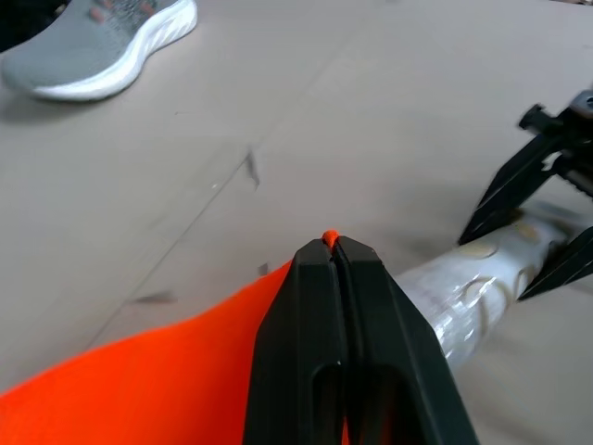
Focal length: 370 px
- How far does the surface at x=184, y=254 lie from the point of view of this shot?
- 10.3 inches.
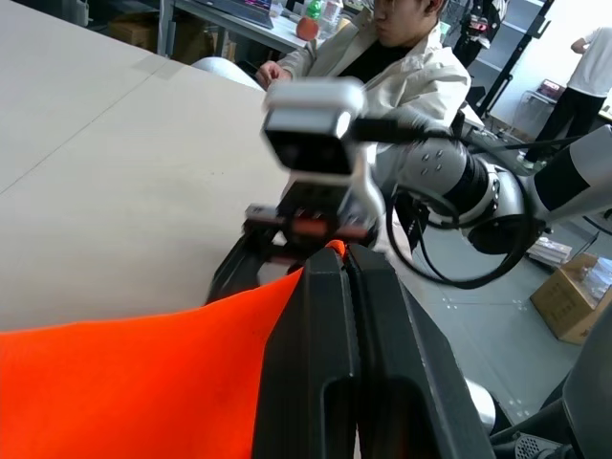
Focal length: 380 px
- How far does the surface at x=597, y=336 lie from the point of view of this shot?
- 10.3 inches.
